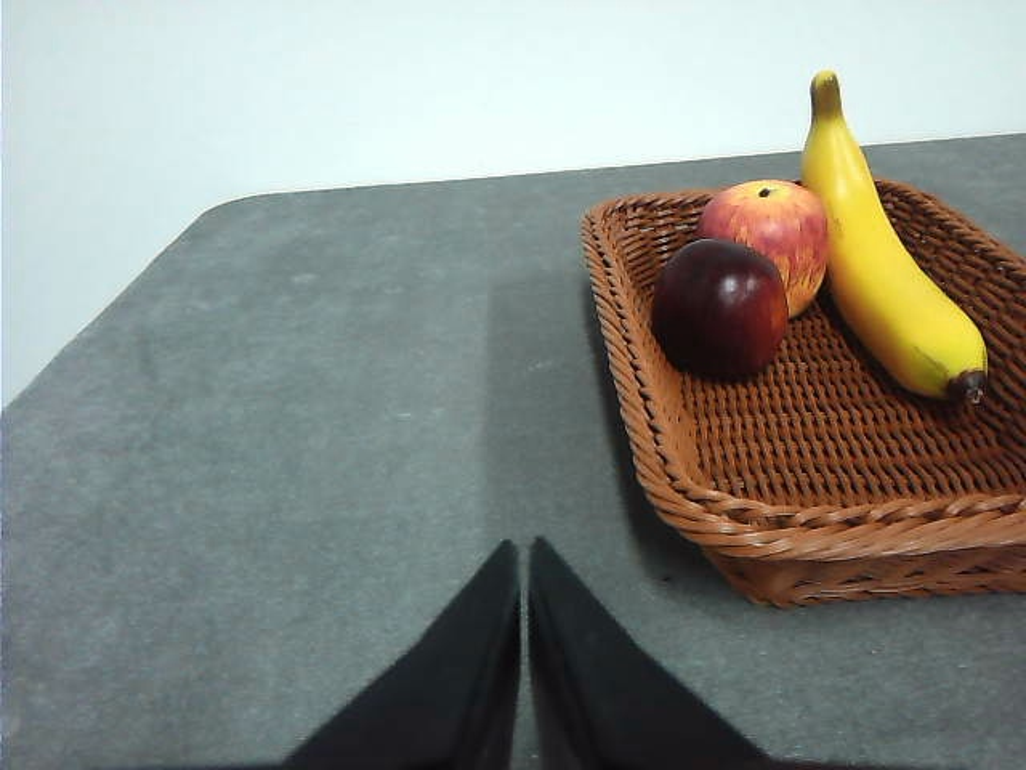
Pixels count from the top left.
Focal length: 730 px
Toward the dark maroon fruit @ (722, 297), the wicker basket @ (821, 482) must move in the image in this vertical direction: up.
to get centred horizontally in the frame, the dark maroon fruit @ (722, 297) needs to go left.
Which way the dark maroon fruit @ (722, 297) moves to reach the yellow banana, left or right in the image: right.
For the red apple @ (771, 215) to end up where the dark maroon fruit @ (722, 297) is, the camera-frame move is 3.6 centimetres to the left, 4.6 centimetres down and 4.0 centimetres back.
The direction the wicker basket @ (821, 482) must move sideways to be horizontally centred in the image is left.
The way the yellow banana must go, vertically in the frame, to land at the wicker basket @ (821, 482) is down.
